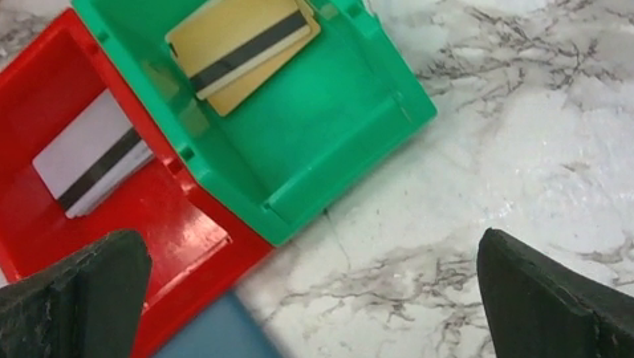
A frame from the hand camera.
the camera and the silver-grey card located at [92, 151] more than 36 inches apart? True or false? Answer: False
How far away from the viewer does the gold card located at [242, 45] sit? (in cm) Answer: About 37.1 centimeters
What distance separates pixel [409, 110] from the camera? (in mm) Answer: About 311 millimeters
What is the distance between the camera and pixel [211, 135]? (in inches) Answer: About 13.4 inches
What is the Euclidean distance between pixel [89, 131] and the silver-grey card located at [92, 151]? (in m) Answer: About 0.014 meters
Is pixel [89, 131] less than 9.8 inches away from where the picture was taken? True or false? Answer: False
